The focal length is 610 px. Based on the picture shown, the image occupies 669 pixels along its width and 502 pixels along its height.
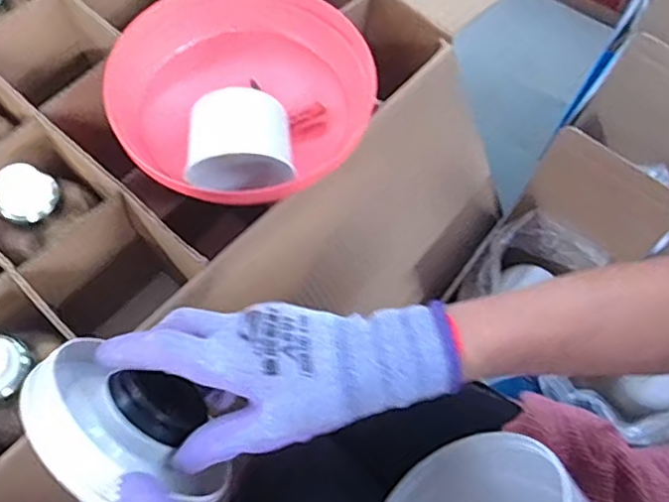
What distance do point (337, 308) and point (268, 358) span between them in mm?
296

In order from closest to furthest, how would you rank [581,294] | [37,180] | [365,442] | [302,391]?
[302,391], [581,294], [365,442], [37,180]

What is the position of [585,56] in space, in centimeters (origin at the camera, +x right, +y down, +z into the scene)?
(43.9, -34.1, 111.7)

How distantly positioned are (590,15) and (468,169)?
73.0cm

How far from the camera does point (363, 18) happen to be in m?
0.683

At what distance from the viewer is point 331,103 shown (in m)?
0.583

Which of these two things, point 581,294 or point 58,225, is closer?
point 581,294

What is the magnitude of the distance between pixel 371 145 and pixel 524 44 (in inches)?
23.06

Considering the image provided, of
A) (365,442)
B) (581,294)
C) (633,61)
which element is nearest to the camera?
(581,294)

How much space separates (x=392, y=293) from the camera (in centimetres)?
66.2

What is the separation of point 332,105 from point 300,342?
1.046 feet

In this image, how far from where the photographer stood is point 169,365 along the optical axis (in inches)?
12.32

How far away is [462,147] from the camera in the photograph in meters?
0.689

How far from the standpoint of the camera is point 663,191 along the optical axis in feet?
1.847

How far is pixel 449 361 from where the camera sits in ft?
1.067

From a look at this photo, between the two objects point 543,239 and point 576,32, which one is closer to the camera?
point 543,239

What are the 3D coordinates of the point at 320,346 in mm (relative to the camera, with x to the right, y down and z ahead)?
(-8, 51, 322)

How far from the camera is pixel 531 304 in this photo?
346mm

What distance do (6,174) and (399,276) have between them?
39.6 centimetres

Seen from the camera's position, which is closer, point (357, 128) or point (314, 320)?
point (314, 320)

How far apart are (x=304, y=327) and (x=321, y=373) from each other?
1.06 inches

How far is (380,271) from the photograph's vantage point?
2.143ft

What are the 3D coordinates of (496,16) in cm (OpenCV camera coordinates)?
(27.1, -39.4, 106.5)
